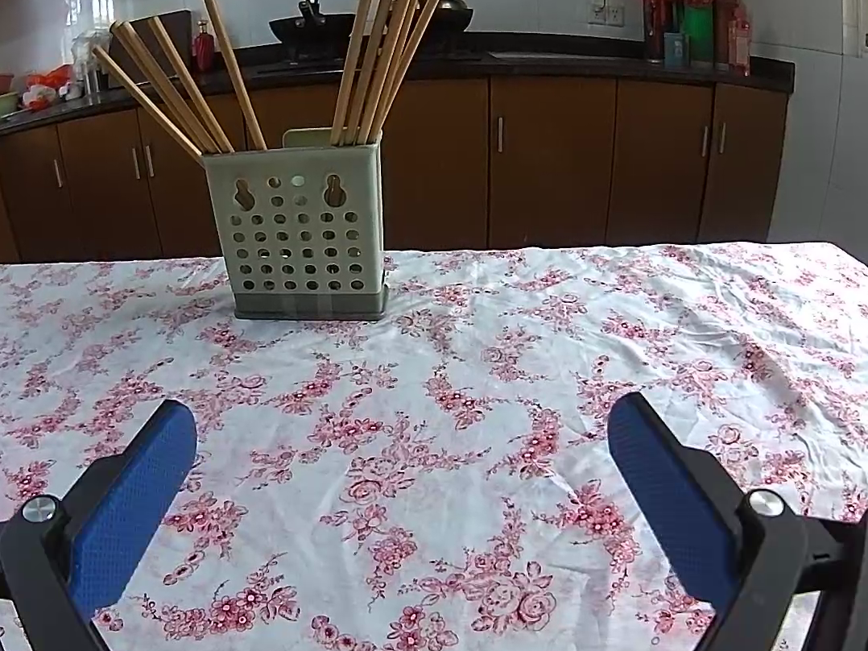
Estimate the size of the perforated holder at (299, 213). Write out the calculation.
Physical size ≈ 15.4 cm
Opposite edges: (290, 131), (300, 318)
Size in pixels = √((300 − 290)² + (318 − 131)²) = 187 px
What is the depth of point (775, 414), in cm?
25.0
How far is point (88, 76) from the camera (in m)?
1.786
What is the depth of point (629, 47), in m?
1.831
